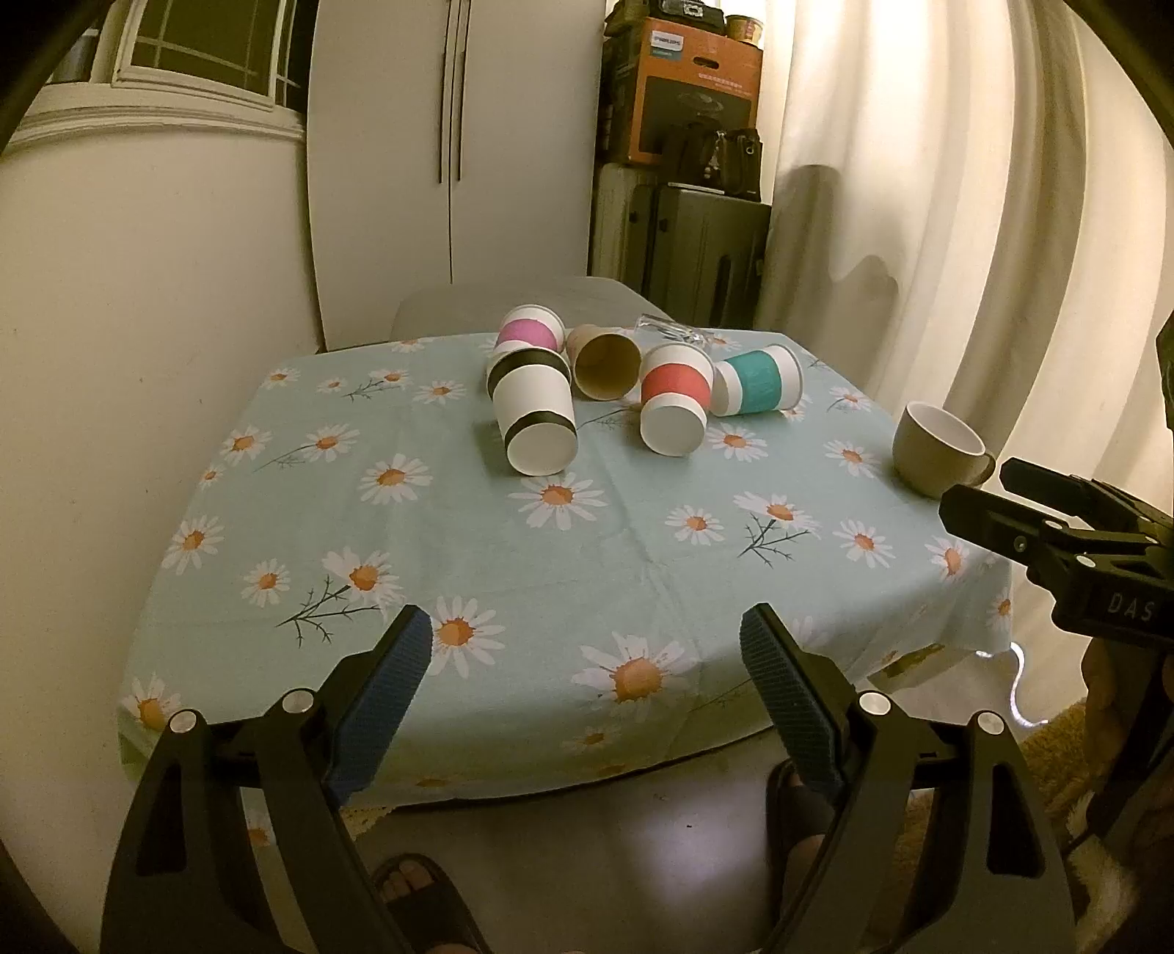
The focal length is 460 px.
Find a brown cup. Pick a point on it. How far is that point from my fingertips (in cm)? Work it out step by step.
Where the fingertips would meet: pixel (589, 609), depth ≈ 13.1 cm
Brown cup: pixel (605, 359), depth ≈ 44.9 cm
Ahead = object depth - fingertip depth = 44.9 - 13.1 = 31.8 cm
Right of the fingertips ≈ 1.6 cm
Down from the fingertips ≈ -16.9 cm
Straight-line distance = √(ahead² + right² + down²) = √(31.8² + 1.6² + (-16.9)²) = 36.0 cm
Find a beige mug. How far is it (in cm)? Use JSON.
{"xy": [939, 452], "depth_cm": 32.8}
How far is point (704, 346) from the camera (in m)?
0.450
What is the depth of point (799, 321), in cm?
105.5
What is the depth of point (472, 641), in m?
0.235
